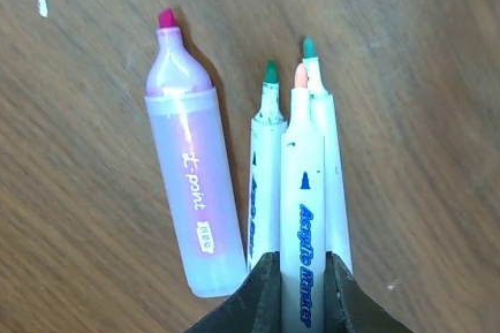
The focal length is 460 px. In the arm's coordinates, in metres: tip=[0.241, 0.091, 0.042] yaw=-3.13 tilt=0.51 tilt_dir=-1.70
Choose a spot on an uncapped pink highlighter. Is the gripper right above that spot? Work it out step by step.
Uncapped pink highlighter: at (192, 183)
Spot straight below the gripper: (303, 262)
Error right in the picture ≈ -0.037 m
Error up in the picture ≈ 0.021 m
Picture right, in the arm's axes = (cos(yaw), sin(yaw)) = (cos(-3.13), sin(-3.13)) = (-1.000, -0.012)
Picture up, in the arm's axes = (-sin(yaw), cos(yaw)) = (0.012, -1.000)
Move = error right · picture right + error up · picture up = -0.037 · (-1.000, -0.012) + 0.021 · (0.012, -1.000) = (0.037, -0.021) m
New position = tip + move = (0.241, 0.091) + (0.037, -0.021) = (0.278, 0.070) m
Distance to move = √(0.037² + (-0.021)²) = 0.043 m
Lined up (within 0.02 m)? 0.043 ≥ 0.02, so no
